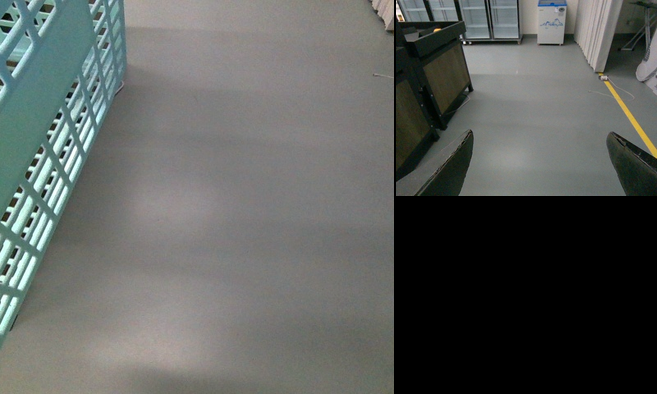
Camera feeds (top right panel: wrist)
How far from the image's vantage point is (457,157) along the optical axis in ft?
0.259

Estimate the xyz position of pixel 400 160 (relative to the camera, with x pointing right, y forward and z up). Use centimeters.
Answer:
(-70.2, 89.4, -33.5)

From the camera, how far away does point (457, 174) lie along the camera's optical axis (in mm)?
81

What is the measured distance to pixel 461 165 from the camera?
0.083 metres

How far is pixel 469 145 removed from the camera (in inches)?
3.62

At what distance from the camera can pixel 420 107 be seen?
1.015 m

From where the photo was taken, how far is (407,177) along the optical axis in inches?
2.47

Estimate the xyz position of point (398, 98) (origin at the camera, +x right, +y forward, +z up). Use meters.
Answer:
(-0.696, 0.877, 0.010)

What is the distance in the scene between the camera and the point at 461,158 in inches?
3.27

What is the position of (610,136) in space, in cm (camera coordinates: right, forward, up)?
(5.0, 9.6, -2.2)

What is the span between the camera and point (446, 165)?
7.1cm

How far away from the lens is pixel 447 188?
0.242 ft
